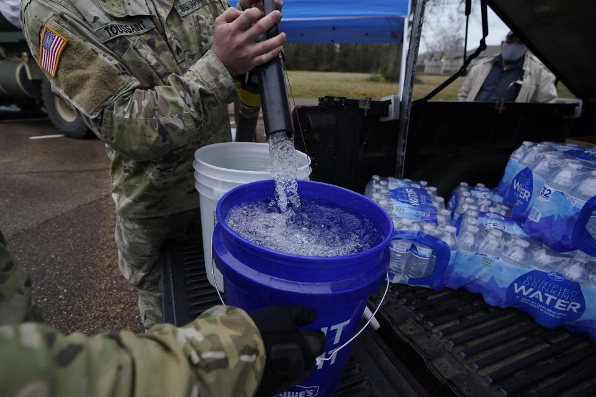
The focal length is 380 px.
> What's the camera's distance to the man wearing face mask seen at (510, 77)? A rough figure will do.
224cm.
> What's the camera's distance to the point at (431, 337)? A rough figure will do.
84cm.
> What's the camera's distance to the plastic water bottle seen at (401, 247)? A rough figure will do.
104cm.
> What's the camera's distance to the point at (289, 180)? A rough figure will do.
72cm.
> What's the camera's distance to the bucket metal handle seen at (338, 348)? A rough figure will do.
63cm.
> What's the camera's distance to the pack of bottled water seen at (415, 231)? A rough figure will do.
104cm.
